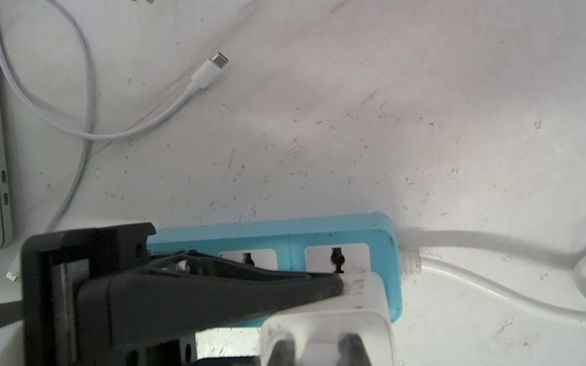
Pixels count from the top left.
distance from the surface at (364, 100) to the surface at (401, 5): 5 cm
estimated depth of the surface at (462, 266): 18 cm
depth at the surface at (108, 13): 22 cm
the surface at (543, 55) depth value: 16 cm
foreground pick, the surface at (84, 16) vs the surface at (401, 5): The surface at (401, 5)
the surface at (79, 35) z-depth: 22 cm
